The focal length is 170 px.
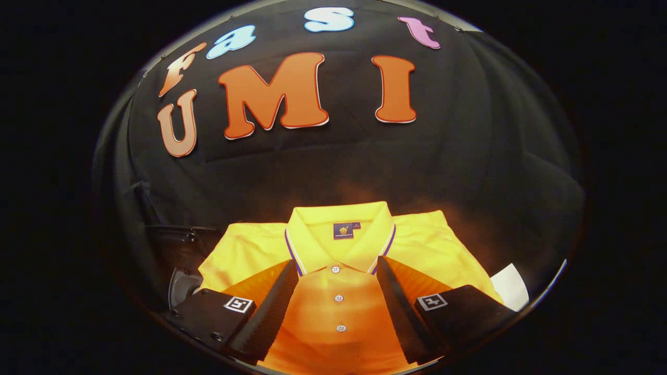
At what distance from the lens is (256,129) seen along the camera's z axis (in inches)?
19.01

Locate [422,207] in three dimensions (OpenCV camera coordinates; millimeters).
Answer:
(390, 70, 724)

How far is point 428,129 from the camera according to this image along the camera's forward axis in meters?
0.549

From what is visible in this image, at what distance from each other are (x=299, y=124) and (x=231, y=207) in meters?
0.472

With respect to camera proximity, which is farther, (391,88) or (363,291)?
(391,88)

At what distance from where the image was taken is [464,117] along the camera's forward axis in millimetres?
520

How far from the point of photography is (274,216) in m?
0.662

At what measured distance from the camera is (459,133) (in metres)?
0.556

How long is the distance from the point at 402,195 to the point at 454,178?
0.288 m

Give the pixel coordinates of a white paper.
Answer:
(511, 286)

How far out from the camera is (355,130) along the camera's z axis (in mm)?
532

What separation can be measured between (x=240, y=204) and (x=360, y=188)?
1.607 ft

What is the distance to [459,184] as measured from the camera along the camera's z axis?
2.242ft

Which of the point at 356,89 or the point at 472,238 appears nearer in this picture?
the point at 356,89

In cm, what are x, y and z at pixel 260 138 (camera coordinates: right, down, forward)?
(-26.1, -21.6, 50.2)

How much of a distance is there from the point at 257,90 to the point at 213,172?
0.385m

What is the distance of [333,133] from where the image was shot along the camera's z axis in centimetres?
53.0

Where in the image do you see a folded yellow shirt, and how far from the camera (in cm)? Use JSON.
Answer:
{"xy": [339, 249], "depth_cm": 21.6}

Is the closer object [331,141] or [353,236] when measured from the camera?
[353,236]
